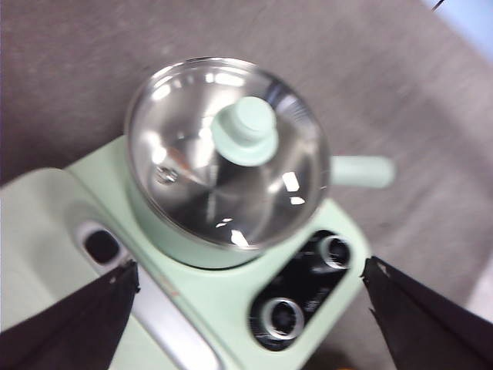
you're the gripper. is the lid less than 20 cm from your fingertips?
Options: No | Yes
Yes
